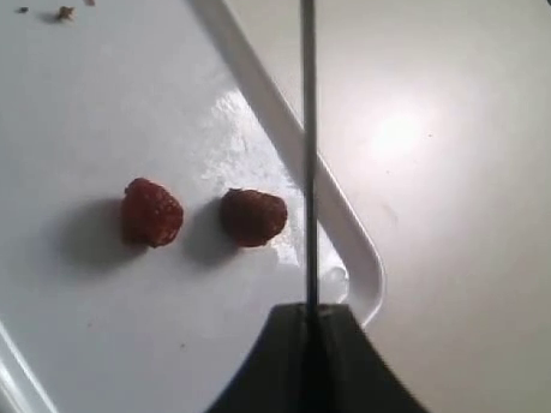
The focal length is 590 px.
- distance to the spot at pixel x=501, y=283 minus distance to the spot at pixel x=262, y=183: 4.6 in
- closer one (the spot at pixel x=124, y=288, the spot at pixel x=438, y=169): The spot at pixel x=124, y=288
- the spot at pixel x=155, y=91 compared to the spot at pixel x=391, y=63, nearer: The spot at pixel x=155, y=91
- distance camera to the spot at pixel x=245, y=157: 11.6 in
